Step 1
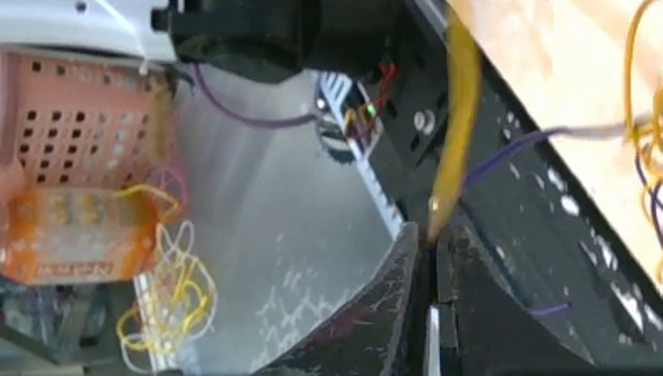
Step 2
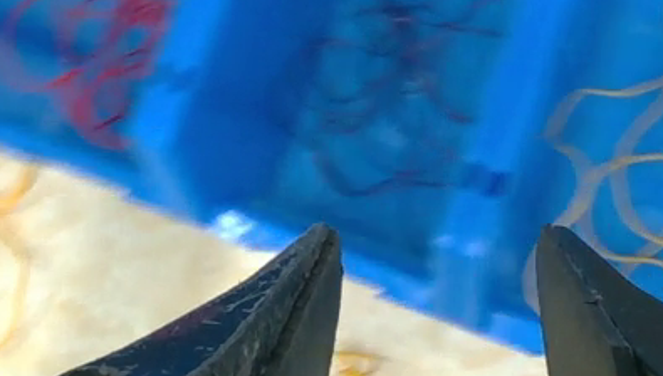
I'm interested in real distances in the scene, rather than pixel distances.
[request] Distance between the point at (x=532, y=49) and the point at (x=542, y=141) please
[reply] My estimate is 5.3 centimeters.
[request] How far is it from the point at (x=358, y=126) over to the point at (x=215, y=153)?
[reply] About 8.9 centimeters, straight-line.
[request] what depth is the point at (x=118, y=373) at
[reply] Looks like 8.1 centimeters.
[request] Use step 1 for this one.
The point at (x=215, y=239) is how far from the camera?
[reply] That's 73.8 centimeters.
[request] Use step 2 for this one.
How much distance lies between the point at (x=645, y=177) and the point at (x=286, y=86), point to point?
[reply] It's about 20.4 centimeters.
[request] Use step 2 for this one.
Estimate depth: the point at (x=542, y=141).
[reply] Maybe 32.5 centimeters.
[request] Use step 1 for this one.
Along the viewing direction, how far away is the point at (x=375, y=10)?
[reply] Approximately 46.2 centimeters.
